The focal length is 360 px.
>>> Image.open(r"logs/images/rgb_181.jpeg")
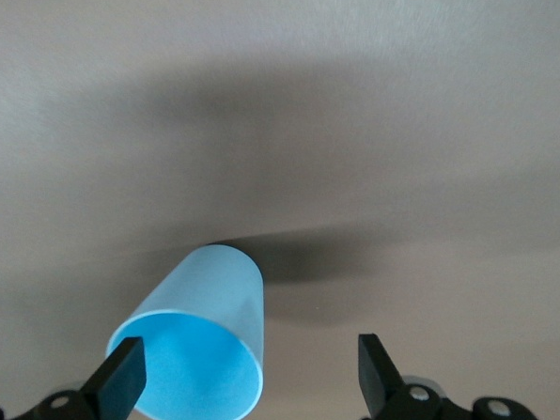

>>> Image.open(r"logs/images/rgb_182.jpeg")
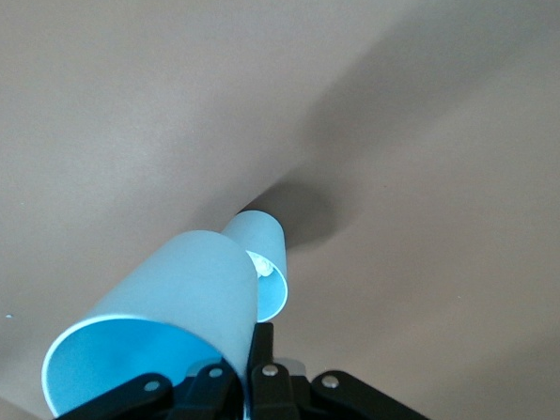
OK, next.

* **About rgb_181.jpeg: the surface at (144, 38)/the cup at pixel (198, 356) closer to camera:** the surface at (144, 38)
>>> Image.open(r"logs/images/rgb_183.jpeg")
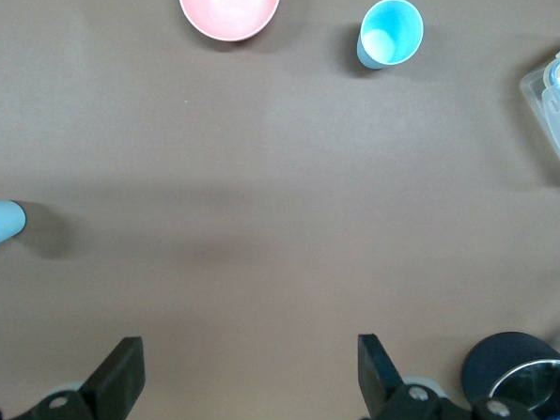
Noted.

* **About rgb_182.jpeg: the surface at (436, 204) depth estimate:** 31.7 cm
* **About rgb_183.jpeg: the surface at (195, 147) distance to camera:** 55.0 cm
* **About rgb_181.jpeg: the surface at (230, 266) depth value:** 21.2 cm
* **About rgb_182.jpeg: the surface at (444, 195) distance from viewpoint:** 31.2 cm
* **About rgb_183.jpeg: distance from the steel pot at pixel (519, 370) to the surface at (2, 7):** 92.4 cm
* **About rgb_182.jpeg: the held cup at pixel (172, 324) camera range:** 11.9 cm
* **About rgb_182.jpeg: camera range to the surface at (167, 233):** 35.9 cm
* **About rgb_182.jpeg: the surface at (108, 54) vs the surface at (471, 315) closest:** the surface at (108, 54)
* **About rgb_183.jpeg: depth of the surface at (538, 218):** 55.5 cm
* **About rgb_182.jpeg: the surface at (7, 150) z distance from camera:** 32.9 cm
